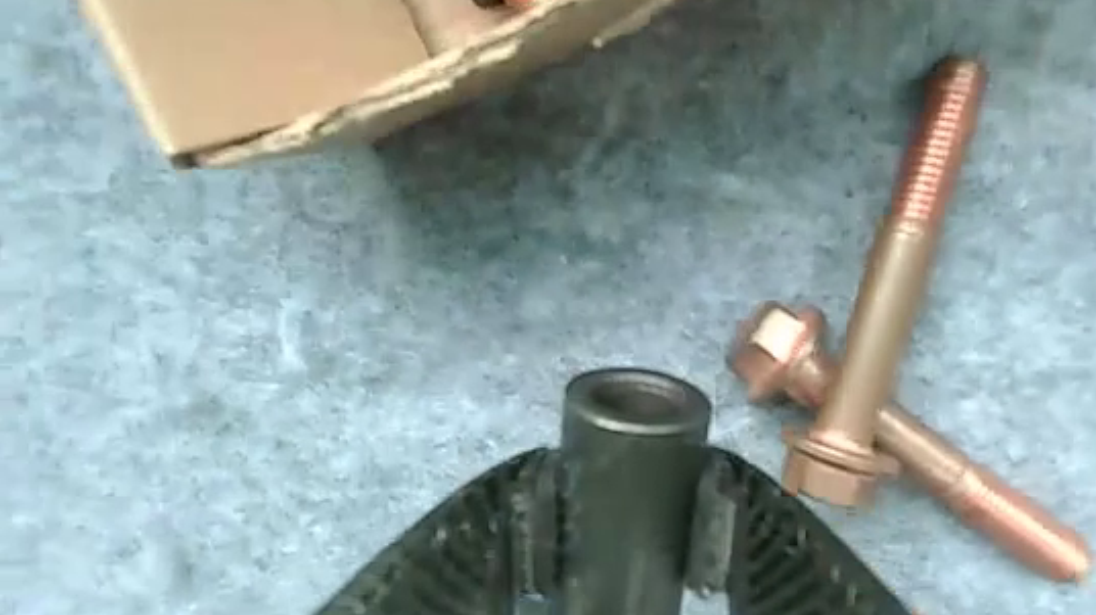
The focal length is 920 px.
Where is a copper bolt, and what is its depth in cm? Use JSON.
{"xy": [829, 458], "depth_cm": 14.7}
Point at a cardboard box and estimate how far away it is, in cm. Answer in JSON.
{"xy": [275, 9], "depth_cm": 13.7}
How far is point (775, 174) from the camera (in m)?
0.161
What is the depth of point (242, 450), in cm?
19.2
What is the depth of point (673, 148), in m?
0.163
